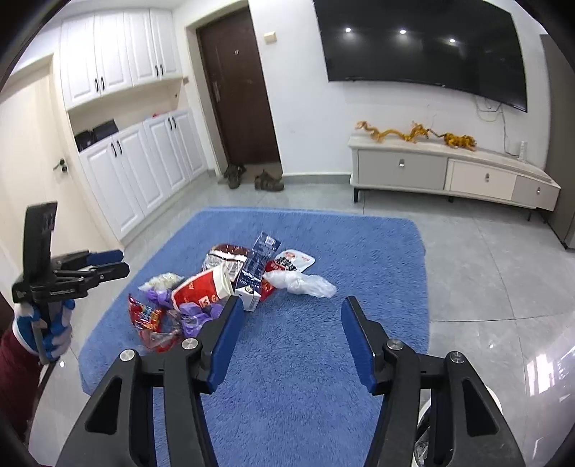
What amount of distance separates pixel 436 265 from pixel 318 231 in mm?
769

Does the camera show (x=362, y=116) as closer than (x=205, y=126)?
Yes

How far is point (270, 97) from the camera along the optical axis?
1398 mm

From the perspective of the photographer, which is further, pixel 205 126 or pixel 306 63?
pixel 205 126

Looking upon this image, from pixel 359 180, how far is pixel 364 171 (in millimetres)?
72

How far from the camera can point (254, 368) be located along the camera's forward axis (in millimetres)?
251

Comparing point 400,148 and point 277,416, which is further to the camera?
point 400,148

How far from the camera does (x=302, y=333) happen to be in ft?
0.93

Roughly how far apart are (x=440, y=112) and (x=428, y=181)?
0.53 m

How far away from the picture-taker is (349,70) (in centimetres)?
104.9

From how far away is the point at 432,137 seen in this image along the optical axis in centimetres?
112.7

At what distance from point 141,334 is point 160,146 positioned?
82.11 inches

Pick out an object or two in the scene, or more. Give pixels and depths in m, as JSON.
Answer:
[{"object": "milk carton", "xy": [257, 271], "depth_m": 0.332}, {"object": "plastic bag", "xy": [302, 284], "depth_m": 0.321}, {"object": "TV cabinet", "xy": [449, 172], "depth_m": 1.069}, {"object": "cup", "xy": [201, 287], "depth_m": 0.306}, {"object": "brown door", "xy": [237, 90], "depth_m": 1.928}]

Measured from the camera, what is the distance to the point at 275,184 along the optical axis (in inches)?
69.11

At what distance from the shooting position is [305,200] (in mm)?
1576

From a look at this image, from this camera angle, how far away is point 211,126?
84.73 inches

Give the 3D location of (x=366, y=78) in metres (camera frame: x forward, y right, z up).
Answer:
(1.056, 0.470, 1.051)

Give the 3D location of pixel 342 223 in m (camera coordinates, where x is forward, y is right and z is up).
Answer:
(0.465, 0.109, 0.045)
